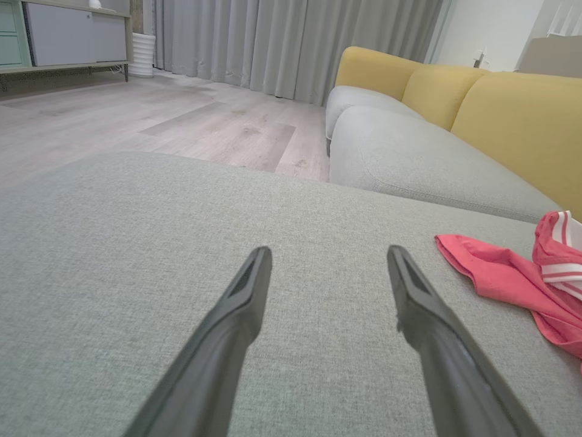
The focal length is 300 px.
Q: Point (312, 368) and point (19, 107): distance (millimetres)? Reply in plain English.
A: About 2158 millimeters apart.
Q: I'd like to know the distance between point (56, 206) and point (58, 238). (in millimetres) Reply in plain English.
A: Close to 62 millimeters.
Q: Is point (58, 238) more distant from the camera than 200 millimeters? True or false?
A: true
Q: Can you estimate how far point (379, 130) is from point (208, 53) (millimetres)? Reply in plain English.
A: approx 3187 millimeters
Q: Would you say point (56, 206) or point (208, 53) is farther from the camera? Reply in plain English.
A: It would be point (208, 53).
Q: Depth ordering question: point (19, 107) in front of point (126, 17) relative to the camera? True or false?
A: true
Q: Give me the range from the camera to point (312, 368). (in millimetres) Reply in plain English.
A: Depth: 171 millimeters.
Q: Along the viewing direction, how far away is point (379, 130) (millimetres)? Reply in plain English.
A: Close to 961 millimeters.
